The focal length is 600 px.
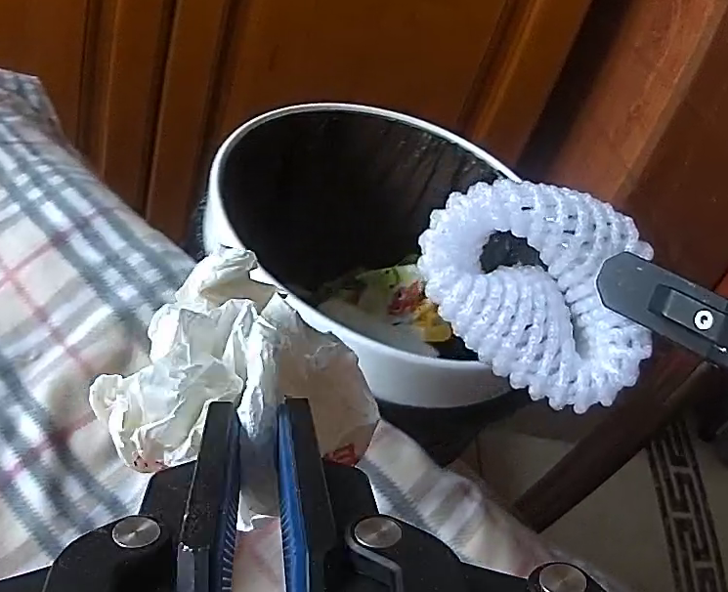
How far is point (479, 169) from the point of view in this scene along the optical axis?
15.19 inches

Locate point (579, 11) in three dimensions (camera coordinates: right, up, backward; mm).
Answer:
(262, 317, -610)

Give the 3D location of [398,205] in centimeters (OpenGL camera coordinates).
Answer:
(2.5, 6.3, -42.0)

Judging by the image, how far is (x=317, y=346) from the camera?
0.14 meters

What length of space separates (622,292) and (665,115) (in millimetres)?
508

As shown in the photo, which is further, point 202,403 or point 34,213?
point 34,213

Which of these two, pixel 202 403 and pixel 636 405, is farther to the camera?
pixel 636 405

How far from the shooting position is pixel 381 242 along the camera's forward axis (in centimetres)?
43.6

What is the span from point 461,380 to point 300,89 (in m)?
0.53

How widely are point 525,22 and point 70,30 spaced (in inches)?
21.06

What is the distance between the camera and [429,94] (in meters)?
0.69

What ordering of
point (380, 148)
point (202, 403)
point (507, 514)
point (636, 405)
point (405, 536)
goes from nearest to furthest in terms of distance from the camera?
point (405, 536) < point (202, 403) < point (507, 514) < point (380, 148) < point (636, 405)

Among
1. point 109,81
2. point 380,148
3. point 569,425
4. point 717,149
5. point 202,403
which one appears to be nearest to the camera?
point 202,403

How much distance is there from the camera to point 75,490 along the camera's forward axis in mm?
179

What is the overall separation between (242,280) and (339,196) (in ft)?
0.89

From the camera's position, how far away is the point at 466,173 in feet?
1.28

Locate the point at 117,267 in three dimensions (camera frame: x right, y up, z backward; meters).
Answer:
(-0.102, 0.012, -0.237)

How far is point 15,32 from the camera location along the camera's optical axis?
1.956ft

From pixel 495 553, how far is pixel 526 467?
2.374ft

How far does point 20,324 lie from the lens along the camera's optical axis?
213mm

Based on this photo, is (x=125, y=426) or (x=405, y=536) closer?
(x=405, y=536)

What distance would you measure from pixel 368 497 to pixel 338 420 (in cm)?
4.8

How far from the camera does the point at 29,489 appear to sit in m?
0.17
